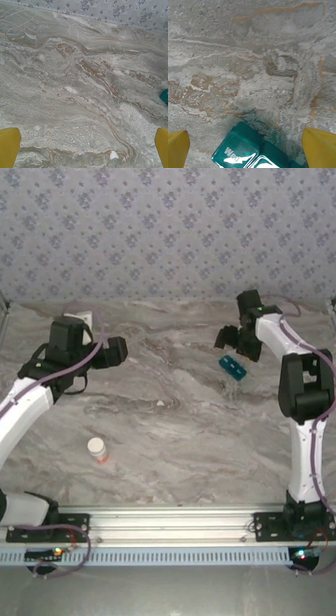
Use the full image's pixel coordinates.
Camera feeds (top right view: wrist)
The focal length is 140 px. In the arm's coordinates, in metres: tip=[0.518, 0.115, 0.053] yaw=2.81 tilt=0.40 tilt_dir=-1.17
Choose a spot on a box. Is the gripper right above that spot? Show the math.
Box: pixel (247, 150)
Spot straight below the gripper: (255, 117)
Error right in the image ≈ -0.003 m
Error up in the image ≈ -0.020 m
Image right, in the arm's axes = (cos(yaw), sin(yaw)) = (cos(2.81), sin(2.81)) = (-0.946, 0.326)
Image up, in the arm's axes = (-sin(yaw), cos(yaw)) = (-0.326, -0.946)
Move = error right × image right + error up × image up = -0.003 × (-0.946, 0.326) + (-0.020) × (-0.326, -0.946) = (0.009, 0.018) m
Goal = tip + move = (0.518, 0.115) + (0.009, 0.018) = (0.527, 0.133) m
Length of the move = √(0.009² + 0.018²) = 0.02012 m
Lined up (within 0.02 m)? 0.02012 ≥ 0.02, so no
